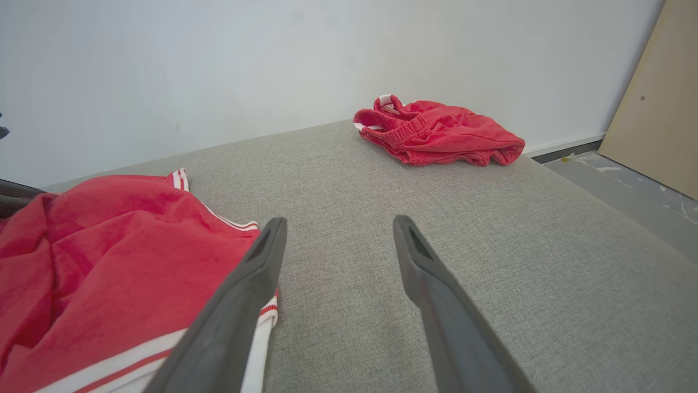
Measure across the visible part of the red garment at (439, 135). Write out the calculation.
Real size ≈ 20.6 cm
Endpoints: (354, 122), (522, 149)
Apparent size = √((522 - 354)² + (149 - 122)²) = 170 px
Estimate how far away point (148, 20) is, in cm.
43.4
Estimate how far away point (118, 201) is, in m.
0.24
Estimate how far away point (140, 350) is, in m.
0.15
